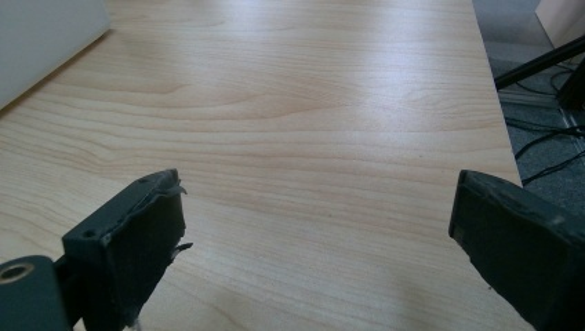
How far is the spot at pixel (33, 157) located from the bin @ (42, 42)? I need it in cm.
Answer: 9.5 centimetres
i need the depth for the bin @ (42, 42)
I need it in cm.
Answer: 20.4 centimetres
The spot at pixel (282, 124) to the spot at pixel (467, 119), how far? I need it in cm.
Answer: 10.3 centimetres
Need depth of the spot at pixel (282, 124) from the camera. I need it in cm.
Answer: 17.1 centimetres
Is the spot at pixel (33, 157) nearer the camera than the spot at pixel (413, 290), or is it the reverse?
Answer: the spot at pixel (413, 290)
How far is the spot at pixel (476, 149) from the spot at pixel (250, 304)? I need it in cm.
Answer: 13.0 centimetres
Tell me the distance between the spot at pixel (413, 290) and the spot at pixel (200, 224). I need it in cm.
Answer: 8.9 centimetres
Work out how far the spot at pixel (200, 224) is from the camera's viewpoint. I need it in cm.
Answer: 13.1 centimetres
